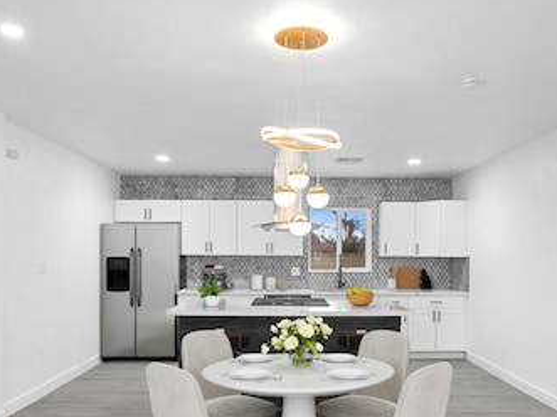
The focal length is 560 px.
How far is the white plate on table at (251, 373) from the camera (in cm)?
288.3
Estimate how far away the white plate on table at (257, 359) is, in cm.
339.3
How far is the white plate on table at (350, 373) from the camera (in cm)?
286.5
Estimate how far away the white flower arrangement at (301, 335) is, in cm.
308.8
